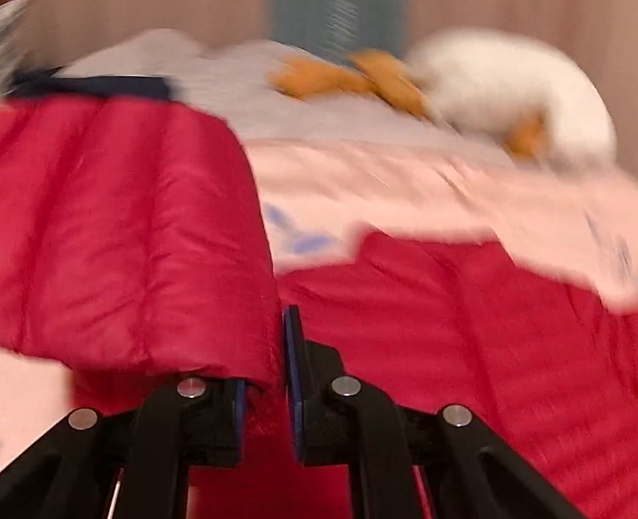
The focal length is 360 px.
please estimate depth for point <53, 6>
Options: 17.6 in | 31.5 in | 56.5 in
31.5 in
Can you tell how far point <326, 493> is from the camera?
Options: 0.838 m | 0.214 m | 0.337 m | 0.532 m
0.214 m
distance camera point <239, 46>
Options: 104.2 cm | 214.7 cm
104.2 cm
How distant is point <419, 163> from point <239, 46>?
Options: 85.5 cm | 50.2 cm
85.5 cm
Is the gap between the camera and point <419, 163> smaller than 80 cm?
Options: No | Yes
Yes
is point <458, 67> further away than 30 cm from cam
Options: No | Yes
Yes
